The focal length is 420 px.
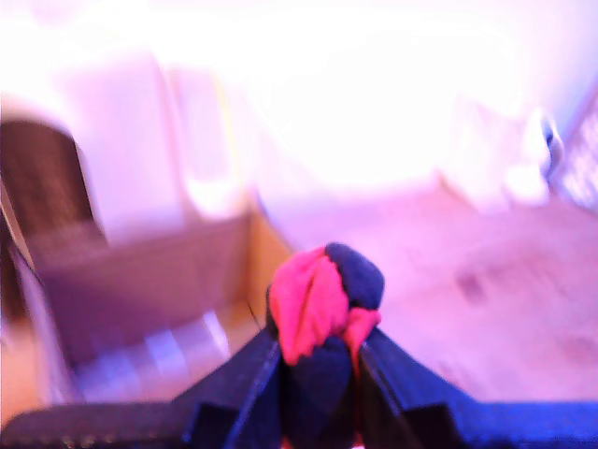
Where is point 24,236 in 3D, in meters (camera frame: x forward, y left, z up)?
(0.324, 0.212, -0.006)

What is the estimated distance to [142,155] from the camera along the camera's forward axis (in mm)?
326

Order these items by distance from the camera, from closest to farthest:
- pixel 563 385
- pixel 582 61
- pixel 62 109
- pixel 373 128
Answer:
1. pixel 62 109
2. pixel 563 385
3. pixel 373 128
4. pixel 582 61

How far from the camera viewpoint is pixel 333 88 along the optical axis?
534 millimetres

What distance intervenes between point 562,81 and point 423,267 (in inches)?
18.16

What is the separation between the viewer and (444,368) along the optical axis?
1.318ft

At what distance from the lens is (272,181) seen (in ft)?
1.889

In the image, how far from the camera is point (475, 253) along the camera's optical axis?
21.28 inches

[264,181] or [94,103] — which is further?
[264,181]

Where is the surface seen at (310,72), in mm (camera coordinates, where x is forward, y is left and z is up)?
(509, -11, 187)

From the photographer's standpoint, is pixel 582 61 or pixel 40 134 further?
pixel 582 61

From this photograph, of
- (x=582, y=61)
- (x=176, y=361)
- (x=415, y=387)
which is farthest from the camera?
(x=582, y=61)

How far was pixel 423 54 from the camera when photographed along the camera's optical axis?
0.564 meters

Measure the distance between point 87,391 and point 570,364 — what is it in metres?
0.433

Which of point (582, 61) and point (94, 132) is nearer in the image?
point (94, 132)

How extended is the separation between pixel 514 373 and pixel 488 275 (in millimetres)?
135

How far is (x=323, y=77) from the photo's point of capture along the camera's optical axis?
1.704 ft

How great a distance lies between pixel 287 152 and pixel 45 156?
1.036 ft

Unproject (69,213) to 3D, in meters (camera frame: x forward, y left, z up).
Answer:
(0.314, 0.172, 0.011)

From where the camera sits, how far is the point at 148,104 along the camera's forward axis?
0.312 meters

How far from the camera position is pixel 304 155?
575 mm

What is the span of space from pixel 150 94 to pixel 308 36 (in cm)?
24.0
